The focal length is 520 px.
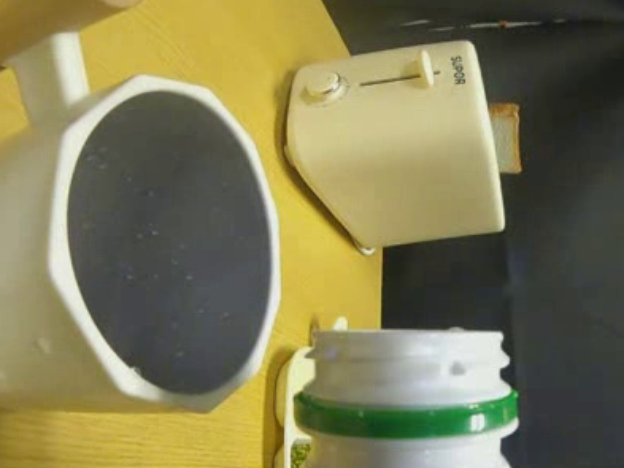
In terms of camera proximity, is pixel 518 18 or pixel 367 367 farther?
pixel 518 18

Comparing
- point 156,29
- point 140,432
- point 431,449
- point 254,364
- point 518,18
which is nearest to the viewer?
point 431,449

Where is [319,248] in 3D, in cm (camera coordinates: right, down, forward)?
(0.8, 1.6, 52.5)

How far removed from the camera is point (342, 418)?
8.0cm

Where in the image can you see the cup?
[84, 249]

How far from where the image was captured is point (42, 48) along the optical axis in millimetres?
120

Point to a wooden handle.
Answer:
[19,24]

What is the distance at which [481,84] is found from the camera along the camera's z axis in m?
0.439

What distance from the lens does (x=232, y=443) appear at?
0.307 m

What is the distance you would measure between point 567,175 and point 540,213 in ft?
0.330

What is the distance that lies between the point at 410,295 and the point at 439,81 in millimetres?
428

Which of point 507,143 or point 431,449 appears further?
point 507,143

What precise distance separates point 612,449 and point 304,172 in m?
0.567

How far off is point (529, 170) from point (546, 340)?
1.103 feet

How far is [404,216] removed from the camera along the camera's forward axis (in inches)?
21.32

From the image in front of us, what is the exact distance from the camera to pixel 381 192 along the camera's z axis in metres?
0.499

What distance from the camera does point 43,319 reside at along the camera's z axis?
0.095m

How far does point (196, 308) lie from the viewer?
0.150 metres

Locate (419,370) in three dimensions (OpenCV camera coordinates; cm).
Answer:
(1.8, 2.6, 8.2)

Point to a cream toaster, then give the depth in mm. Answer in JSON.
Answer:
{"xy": [400, 146], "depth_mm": 439}
